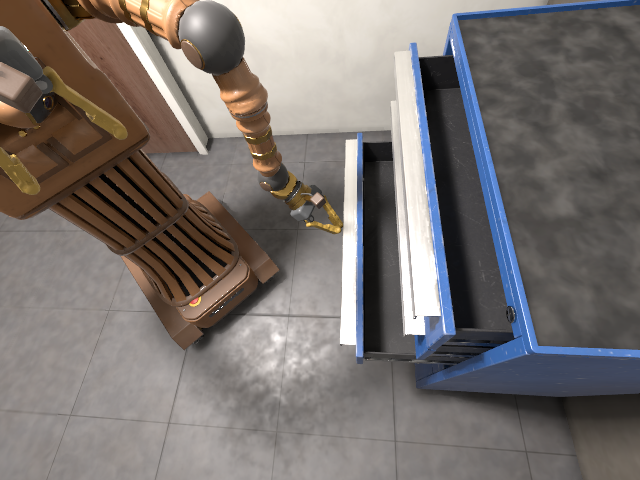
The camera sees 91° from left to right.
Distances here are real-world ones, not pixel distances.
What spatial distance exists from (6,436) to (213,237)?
1.092 metres

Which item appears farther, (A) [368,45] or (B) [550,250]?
(A) [368,45]

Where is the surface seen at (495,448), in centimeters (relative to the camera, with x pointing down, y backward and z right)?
(66.0, -99.8, 55.5)

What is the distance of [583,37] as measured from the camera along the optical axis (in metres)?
0.598

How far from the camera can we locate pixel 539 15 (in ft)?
2.110

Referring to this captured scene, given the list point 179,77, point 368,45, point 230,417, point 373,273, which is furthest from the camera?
point 179,77

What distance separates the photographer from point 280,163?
0.670 meters

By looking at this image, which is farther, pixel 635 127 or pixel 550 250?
pixel 635 127

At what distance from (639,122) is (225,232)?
1155 millimetres

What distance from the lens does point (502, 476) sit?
96.5 centimetres

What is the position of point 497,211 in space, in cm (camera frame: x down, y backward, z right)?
(-4.0, -44.4, 25.0)

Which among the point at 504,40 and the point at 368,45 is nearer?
the point at 504,40

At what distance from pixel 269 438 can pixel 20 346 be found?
1157 millimetres

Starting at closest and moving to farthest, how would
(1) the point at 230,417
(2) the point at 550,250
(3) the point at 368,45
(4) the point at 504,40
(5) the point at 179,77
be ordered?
(2) the point at 550,250, (4) the point at 504,40, (1) the point at 230,417, (3) the point at 368,45, (5) the point at 179,77

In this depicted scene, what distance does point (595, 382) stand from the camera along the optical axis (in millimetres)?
586

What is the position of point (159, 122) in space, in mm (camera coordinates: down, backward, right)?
(-588, -1580, -804)

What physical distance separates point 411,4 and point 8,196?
1327 millimetres

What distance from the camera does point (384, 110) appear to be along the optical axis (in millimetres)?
1564

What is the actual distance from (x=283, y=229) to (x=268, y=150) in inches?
33.53

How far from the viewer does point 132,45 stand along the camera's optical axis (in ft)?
4.006

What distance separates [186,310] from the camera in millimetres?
1124

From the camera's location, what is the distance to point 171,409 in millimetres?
1161

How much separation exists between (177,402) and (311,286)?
0.657m
